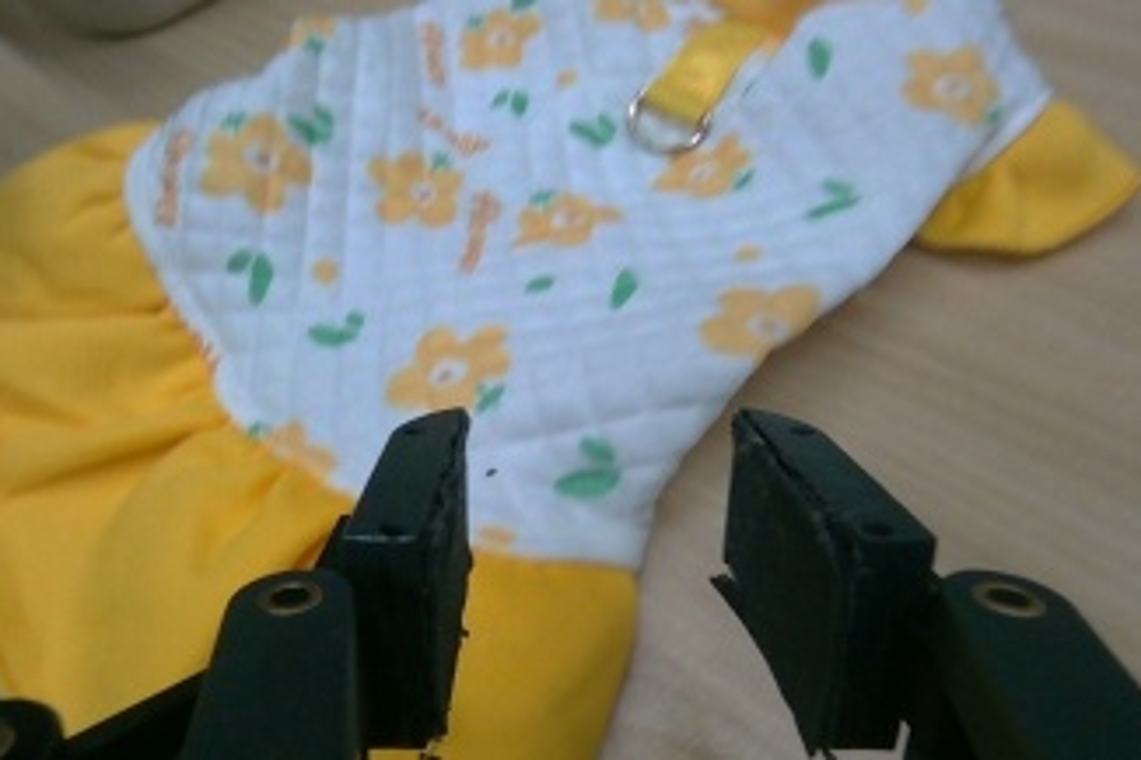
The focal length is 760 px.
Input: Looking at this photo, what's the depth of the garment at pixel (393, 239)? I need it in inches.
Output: 8.2 in
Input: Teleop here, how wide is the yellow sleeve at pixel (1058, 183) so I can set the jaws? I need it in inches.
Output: 1.1 in
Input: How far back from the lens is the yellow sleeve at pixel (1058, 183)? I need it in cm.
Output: 19.9 cm
